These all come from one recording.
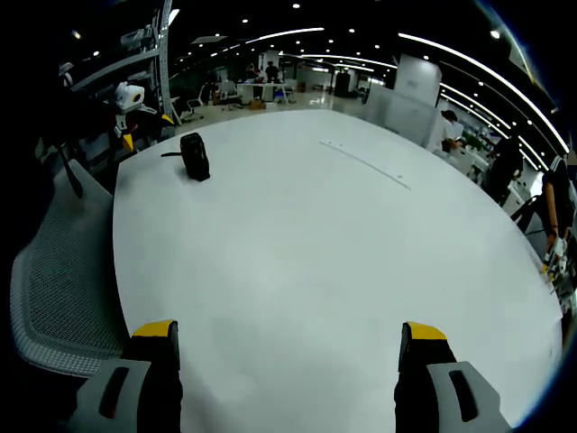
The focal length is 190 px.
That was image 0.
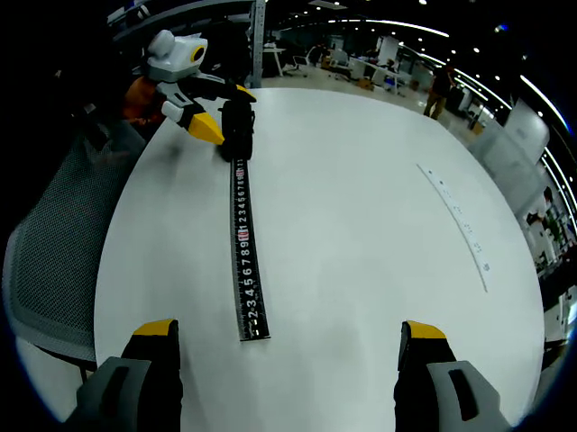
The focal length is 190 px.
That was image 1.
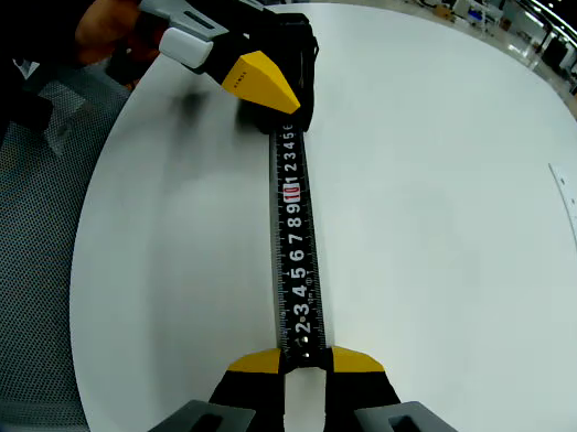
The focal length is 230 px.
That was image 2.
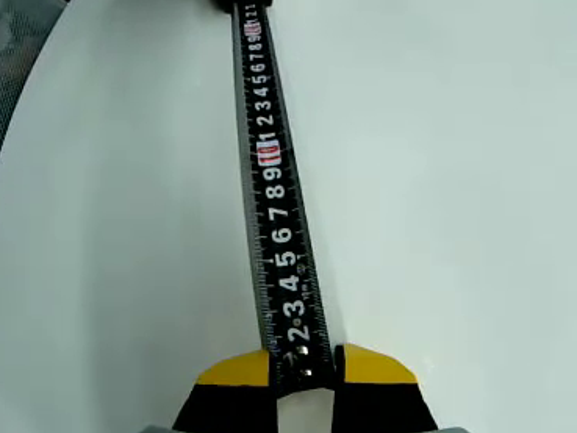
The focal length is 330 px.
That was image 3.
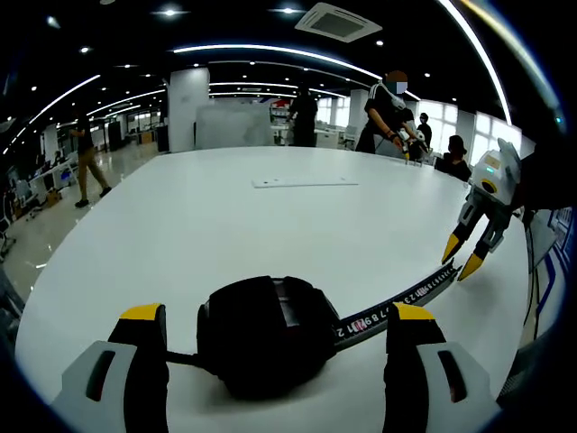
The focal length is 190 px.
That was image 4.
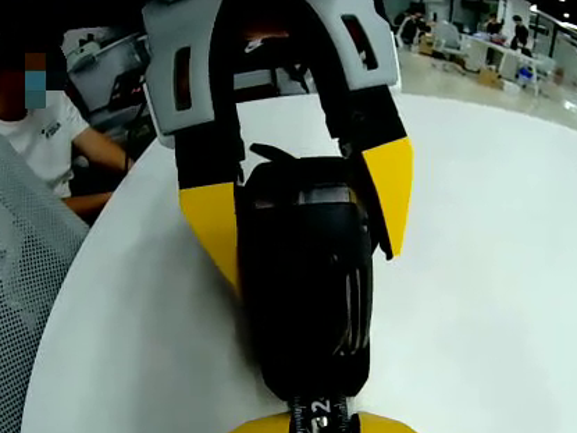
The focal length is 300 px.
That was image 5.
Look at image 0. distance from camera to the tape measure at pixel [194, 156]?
~32.7 centimeters
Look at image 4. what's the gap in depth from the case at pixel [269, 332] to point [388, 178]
~56.9 centimeters
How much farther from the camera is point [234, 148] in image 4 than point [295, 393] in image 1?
78.7 centimeters
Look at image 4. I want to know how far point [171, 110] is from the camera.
~348.1 centimeters
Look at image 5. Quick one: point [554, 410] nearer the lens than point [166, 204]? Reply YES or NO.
YES
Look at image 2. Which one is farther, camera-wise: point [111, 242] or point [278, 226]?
point [111, 242]
